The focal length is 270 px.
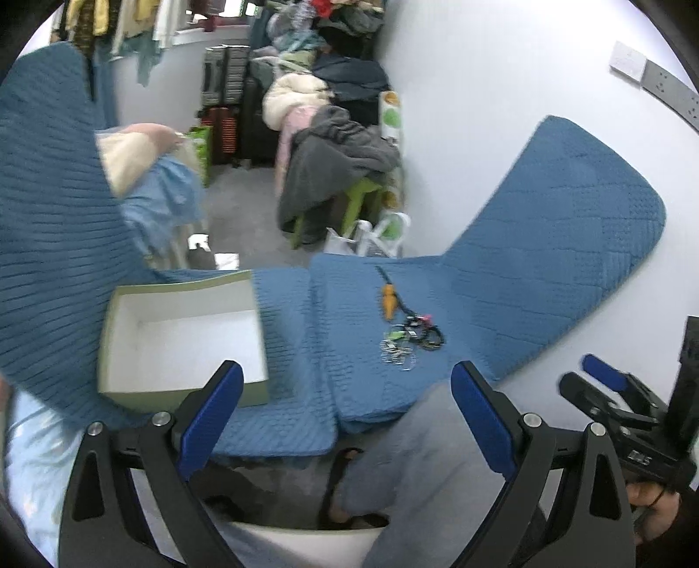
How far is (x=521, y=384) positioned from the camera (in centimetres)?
51.5

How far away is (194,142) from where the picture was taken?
111.3 cm

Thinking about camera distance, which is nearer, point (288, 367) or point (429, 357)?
point (288, 367)

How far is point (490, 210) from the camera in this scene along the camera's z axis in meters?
0.545

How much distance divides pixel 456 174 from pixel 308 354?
2.279ft

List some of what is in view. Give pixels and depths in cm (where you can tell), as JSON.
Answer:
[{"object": "blue quilted cushion", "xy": [524, 284], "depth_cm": 46.4}, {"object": "orange charm", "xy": [387, 301], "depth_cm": 54.4}, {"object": "open green box", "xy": [174, 400]}]

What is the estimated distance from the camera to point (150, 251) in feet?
1.644

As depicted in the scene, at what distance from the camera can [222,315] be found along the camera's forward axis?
44.7cm

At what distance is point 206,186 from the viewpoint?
136.8cm

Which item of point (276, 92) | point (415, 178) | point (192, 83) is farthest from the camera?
point (192, 83)

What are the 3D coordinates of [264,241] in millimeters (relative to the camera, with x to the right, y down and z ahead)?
(-376, -219, 1190)

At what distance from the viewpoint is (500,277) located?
1.723ft

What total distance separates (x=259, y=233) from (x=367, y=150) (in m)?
0.663

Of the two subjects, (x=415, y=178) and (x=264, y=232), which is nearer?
(x=415, y=178)

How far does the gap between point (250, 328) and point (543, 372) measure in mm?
621

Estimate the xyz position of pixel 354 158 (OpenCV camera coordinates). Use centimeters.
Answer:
(2.8, -41.2, 78.5)

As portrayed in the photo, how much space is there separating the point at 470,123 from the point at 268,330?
79.1cm

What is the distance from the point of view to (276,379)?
0.403 metres
